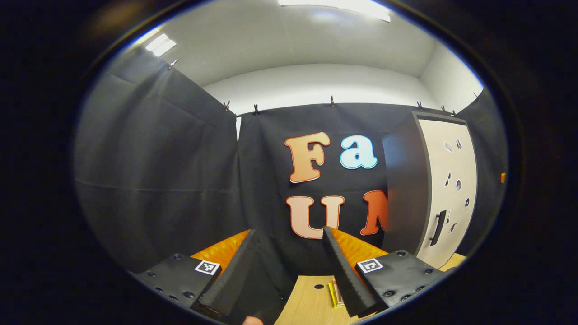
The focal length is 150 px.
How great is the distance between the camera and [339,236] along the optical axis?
112mm

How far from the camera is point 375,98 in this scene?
778 mm

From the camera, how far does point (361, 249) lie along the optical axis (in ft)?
0.274

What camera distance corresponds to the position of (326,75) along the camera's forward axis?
0.872 m

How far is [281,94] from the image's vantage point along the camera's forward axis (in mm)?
896

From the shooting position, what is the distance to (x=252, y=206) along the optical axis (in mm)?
738

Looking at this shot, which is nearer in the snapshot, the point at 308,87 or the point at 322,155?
the point at 322,155

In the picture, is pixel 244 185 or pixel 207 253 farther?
pixel 244 185

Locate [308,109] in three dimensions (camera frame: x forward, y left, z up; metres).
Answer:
(0.739, -0.109, 0.341)

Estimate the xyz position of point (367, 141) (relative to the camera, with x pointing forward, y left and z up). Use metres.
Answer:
(0.634, -0.394, 0.124)

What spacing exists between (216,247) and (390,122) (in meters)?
0.872

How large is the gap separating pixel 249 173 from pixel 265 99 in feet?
1.935

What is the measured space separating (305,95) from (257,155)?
0.552 m

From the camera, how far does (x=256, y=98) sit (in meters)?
0.924

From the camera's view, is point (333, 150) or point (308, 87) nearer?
point (333, 150)

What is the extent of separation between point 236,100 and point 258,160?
60.9cm

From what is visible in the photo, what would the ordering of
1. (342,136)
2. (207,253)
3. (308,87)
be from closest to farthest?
(207,253) < (342,136) < (308,87)

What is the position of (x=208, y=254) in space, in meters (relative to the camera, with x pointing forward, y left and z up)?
(0.076, 0.061, -0.078)

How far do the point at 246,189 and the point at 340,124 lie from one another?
63.5cm

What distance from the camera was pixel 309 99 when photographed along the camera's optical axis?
85.4 centimetres

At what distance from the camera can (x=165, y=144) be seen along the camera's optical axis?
1.261 ft

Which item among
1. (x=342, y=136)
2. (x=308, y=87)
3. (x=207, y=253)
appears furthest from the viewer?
(x=308, y=87)

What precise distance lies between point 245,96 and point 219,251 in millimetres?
1116
